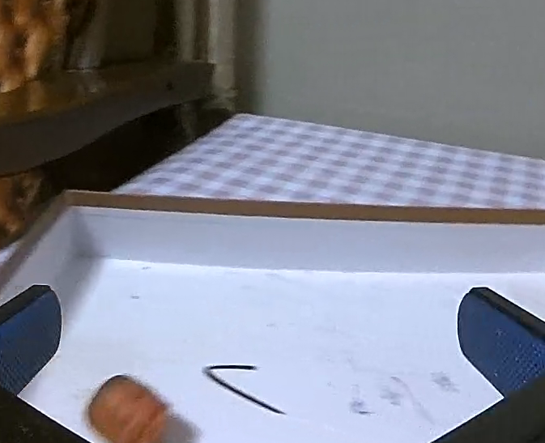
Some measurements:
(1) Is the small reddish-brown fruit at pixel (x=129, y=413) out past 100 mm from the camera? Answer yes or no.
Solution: yes
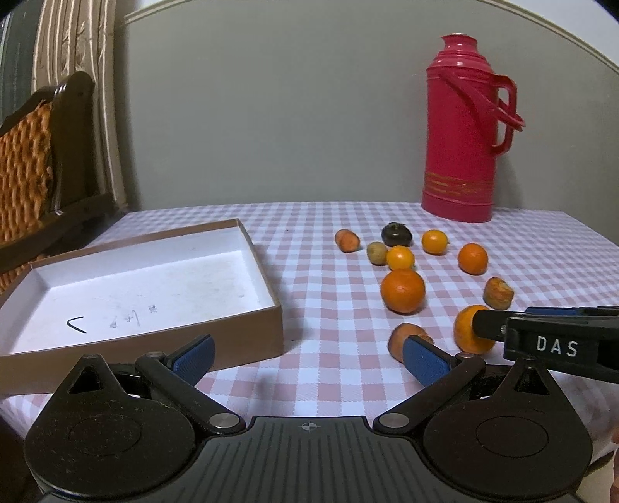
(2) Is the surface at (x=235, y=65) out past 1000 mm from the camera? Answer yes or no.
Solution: no
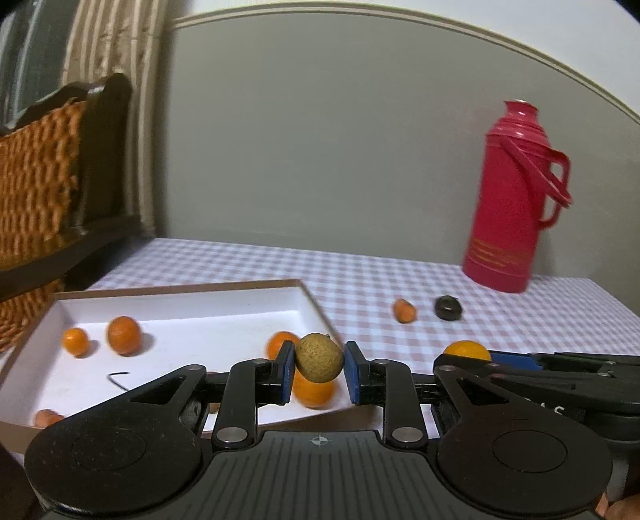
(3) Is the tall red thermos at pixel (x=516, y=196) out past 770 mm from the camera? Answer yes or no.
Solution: no
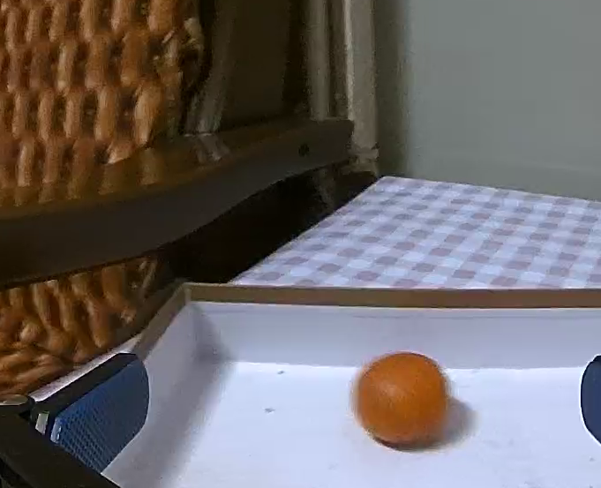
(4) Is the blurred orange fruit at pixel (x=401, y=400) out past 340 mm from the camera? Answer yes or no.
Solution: no
